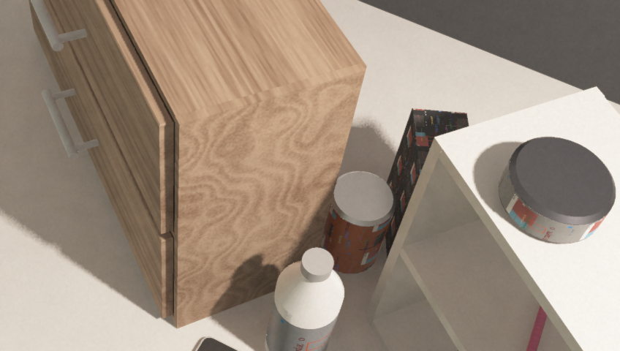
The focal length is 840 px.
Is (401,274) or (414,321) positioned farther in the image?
(414,321)

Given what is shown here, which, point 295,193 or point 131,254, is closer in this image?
point 295,193

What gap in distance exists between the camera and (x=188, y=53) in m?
0.690

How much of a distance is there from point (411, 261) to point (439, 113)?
7.84 inches

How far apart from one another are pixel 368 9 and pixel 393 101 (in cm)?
18.4

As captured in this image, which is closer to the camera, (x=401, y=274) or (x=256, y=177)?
(x=256, y=177)

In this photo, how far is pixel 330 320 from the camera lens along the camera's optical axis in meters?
0.821

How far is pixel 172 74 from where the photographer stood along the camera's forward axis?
2.211 ft

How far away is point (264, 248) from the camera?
86.7 cm

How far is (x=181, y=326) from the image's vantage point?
0.917m

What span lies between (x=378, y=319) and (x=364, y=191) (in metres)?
0.146

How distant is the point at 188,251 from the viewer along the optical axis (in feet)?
2.624

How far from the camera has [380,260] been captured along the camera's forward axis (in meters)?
1.003

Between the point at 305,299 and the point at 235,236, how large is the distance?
92 millimetres

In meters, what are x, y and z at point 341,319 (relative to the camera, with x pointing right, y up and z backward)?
(0.036, -0.162, -0.950)

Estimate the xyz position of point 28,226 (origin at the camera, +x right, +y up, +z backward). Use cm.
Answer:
(-32.5, -5.9, -96.8)

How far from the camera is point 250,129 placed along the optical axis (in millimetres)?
692
